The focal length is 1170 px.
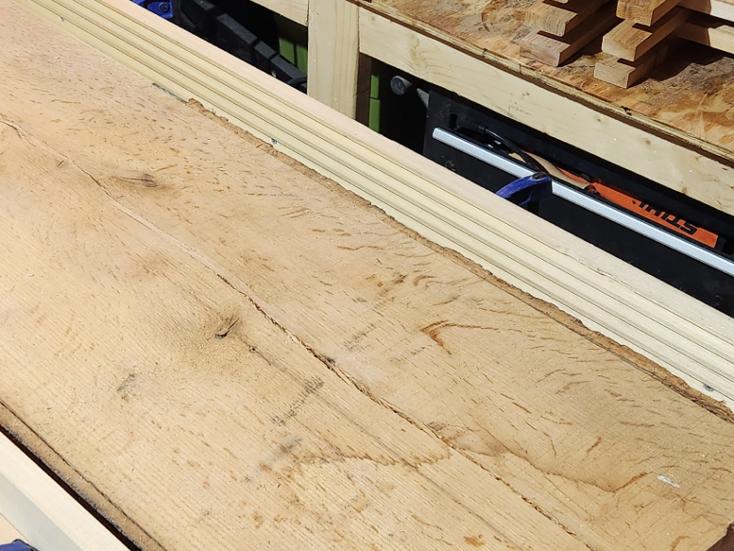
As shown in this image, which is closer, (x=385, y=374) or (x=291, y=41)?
(x=385, y=374)

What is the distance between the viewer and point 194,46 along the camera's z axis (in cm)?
162

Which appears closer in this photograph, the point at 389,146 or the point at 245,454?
the point at 245,454

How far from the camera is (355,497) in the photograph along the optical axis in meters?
1.00

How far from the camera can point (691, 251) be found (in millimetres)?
1887

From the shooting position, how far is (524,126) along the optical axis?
2.09 meters

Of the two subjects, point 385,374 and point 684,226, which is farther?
point 684,226

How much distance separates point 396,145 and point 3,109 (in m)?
0.50

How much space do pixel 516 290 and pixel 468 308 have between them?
7 cm

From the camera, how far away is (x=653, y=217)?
1.93 meters

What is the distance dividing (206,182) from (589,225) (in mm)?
864

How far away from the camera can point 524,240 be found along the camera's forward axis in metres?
1.31

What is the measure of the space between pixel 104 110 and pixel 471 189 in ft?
1.59

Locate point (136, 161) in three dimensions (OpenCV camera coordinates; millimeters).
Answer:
(-279, -138, 1390)

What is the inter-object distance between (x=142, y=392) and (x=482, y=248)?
45 cm

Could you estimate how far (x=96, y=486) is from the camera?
1.00 metres

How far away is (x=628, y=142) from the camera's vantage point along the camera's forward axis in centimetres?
184

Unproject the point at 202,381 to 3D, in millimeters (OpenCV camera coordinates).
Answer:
(-158, 101, 1100)

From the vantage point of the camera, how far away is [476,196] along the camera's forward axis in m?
1.35

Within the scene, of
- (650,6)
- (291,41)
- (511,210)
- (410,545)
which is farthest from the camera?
(291,41)

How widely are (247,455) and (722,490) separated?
0.41 metres

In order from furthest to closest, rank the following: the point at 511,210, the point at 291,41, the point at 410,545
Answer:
the point at 291,41, the point at 511,210, the point at 410,545

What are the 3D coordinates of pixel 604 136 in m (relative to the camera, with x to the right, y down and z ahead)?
(0.36, -0.21, 1.86)
